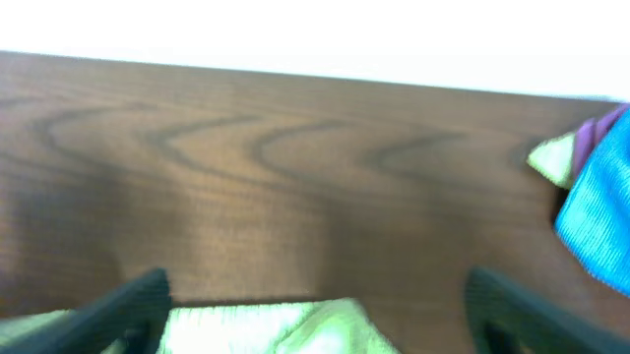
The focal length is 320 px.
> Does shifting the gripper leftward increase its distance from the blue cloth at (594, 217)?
Yes
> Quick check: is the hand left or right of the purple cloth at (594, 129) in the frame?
Left
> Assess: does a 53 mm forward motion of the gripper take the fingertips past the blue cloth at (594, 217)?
No
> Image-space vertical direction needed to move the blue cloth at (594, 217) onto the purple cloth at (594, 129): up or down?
Up
